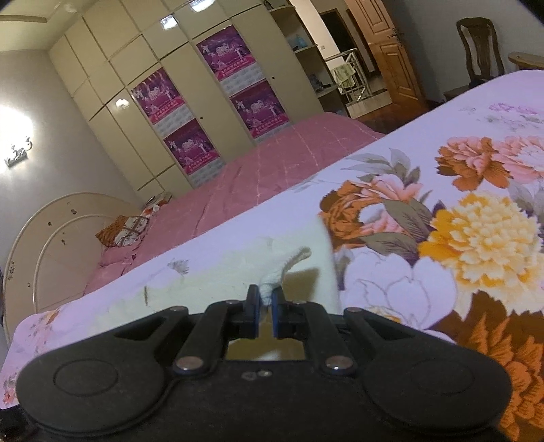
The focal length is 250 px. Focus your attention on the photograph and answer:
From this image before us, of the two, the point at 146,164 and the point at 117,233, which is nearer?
the point at 117,233

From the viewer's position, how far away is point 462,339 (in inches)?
4.32

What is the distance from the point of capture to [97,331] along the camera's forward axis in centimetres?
34.1

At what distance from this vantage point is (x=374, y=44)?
218.6 cm

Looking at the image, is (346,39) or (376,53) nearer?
(376,53)

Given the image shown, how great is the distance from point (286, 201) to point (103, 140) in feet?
8.59

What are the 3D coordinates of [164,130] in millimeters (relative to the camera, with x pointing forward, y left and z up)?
(2162, 995, 978)

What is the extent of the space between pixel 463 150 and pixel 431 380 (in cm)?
29.5

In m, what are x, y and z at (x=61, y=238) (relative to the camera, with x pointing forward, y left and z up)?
(1.297, 1.397, -0.046)

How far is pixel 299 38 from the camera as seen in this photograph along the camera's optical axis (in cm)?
203.5

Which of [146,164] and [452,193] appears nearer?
[452,193]

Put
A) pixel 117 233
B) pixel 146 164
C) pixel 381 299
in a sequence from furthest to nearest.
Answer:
pixel 146 164, pixel 117 233, pixel 381 299

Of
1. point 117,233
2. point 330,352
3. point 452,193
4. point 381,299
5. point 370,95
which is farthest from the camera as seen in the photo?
point 370,95

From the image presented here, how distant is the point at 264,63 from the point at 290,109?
0.51m

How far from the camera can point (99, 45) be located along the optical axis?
155.1cm

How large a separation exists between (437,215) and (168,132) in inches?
97.03

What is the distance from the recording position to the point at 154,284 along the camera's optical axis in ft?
1.19

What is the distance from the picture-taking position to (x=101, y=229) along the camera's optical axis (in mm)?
1715

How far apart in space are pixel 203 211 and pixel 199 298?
1171 mm

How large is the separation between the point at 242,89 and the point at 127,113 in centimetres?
115.1

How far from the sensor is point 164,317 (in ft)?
0.26

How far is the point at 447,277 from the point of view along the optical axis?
0.15 metres

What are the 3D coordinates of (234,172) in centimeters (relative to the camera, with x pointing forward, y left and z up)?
(155.1, 20.4, 37.2)
